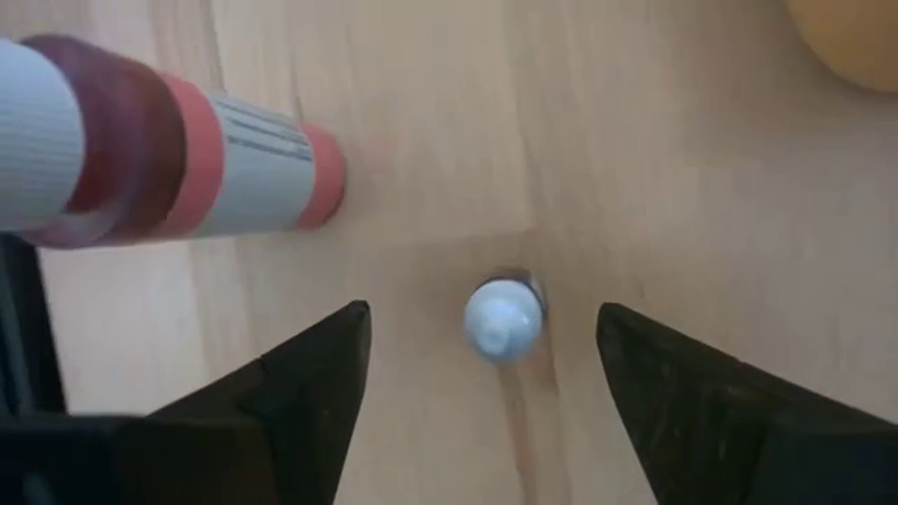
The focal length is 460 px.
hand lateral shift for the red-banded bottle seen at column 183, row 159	6.0cm to the left.
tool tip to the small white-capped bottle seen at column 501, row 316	1.3cm.
